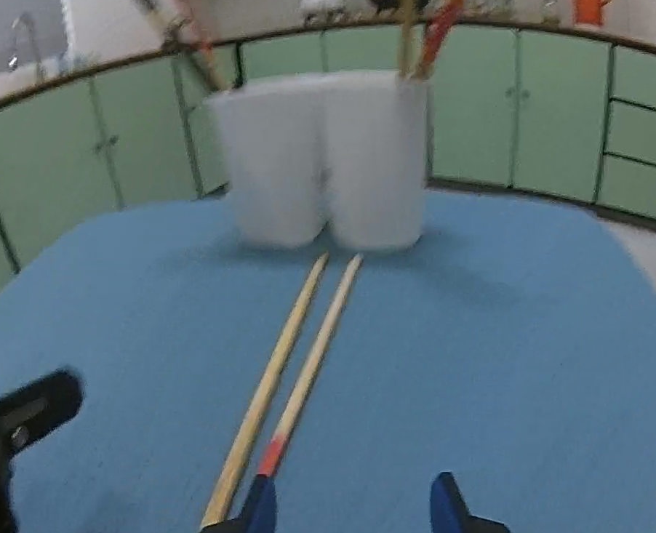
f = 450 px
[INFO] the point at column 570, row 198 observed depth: 1.65 meters
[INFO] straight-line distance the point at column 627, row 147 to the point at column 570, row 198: 0.34 meters
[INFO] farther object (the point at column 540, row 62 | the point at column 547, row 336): the point at column 540, row 62
